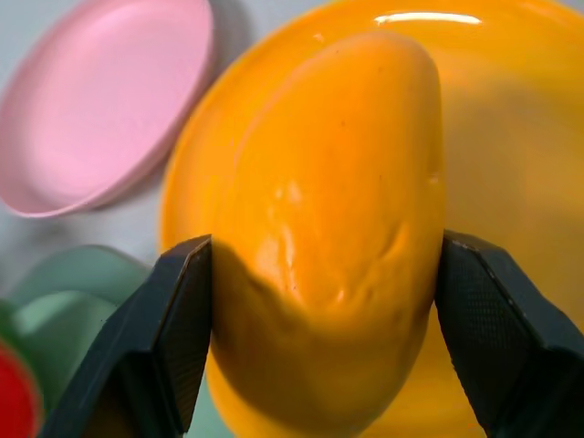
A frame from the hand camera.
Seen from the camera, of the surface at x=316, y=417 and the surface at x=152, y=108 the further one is the surface at x=152, y=108.
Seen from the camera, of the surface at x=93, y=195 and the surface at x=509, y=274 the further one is the surface at x=93, y=195.
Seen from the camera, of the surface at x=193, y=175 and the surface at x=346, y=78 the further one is the surface at x=193, y=175.
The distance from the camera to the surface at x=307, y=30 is 19 cm.
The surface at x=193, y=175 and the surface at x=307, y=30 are 10 cm apart.
